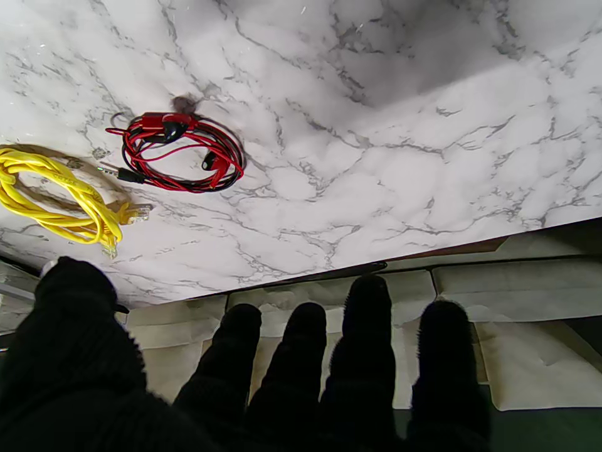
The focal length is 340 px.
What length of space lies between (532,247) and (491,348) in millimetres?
238

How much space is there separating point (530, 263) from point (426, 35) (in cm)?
67.3

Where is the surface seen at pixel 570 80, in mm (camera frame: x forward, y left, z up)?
(220, -158, 85)

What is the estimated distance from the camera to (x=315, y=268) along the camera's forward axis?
43.0 centimetres

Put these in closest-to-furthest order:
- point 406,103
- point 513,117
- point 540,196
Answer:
point 406,103 < point 513,117 < point 540,196

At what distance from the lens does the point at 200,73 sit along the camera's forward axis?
183 millimetres

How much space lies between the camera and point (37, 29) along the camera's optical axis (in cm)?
15.1

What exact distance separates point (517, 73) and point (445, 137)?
5.3 cm

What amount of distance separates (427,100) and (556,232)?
682 millimetres

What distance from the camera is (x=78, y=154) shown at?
22.1cm

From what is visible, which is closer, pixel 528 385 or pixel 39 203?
pixel 39 203

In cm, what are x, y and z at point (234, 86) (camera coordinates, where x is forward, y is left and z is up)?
(19.3, 3.8, 7.8)

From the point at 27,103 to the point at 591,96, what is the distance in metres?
0.339

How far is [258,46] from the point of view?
17.5cm

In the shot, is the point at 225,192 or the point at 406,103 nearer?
the point at 406,103

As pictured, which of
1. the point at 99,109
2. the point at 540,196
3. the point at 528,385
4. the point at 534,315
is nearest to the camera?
the point at 99,109

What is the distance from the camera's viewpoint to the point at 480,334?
2.090ft

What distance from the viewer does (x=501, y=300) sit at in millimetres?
668

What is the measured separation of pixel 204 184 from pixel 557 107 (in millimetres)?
243

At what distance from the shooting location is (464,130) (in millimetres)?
247

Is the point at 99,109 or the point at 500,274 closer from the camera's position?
the point at 99,109

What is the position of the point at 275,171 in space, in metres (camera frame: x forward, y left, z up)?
(0.260, 0.020, 0.041)

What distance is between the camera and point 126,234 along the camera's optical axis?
1.037 ft
